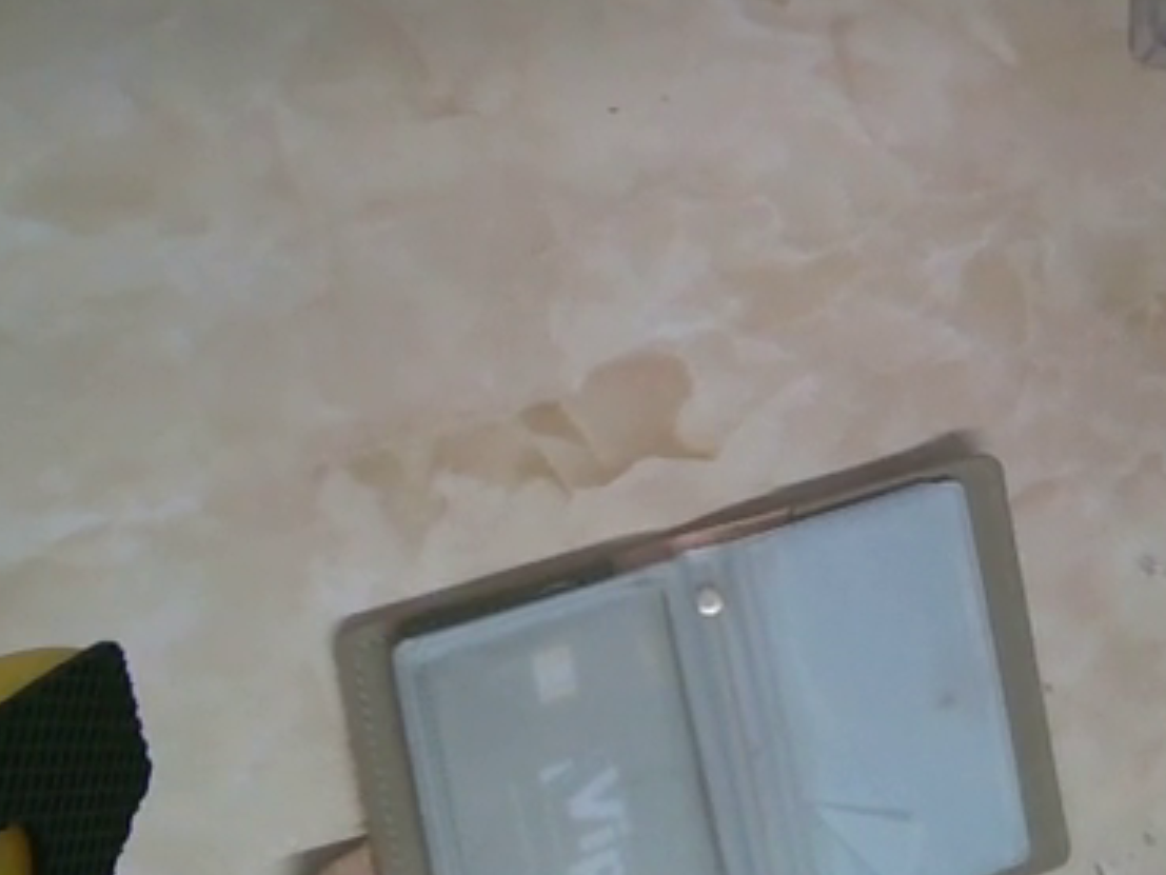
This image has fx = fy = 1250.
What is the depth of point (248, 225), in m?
0.244
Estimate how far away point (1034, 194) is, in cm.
33.0
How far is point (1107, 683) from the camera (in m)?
0.323
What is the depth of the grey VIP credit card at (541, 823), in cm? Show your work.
Actual span ≈ 5.4 cm
Opposite edges: (445, 845), (704, 788)
Apparent span = √((704 − 445)² + (845 − 788)²) = 265 px
Depth = focal length × actual span / apparent span = 1250 × 5.4 / 265 = 25.5 cm
